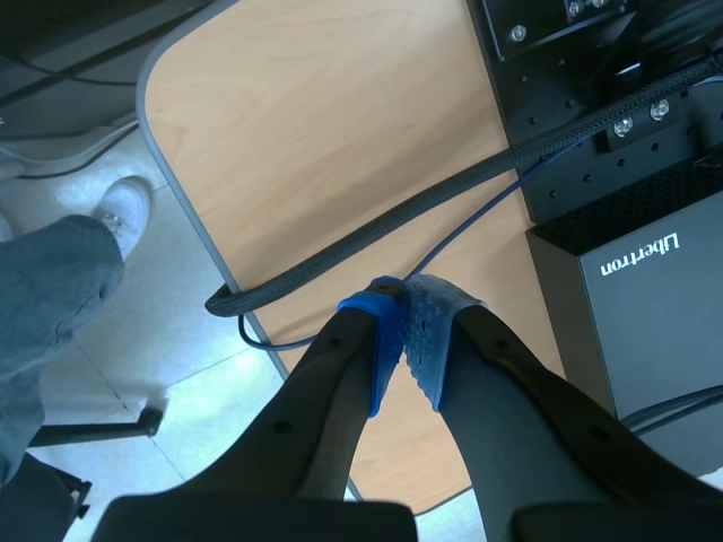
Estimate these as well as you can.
Q1. I want to know how far the black box at pixel (644, 293) is from the camera.
a) 507 millimeters b) 321 millimeters
A1. b

Q2. Tell me how far into the scene the wooden desk at pixel (339, 136) sits, measured from the camera.
a) 554 millimeters b) 325 millimeters c) 943 millimeters d) 1605 millimeters
A2. b

Q3. Kindly provide the distance between point (581, 294) and the black box at pixel (644, 293).
a) 45 millimeters b) 74 millimeters
A3. a

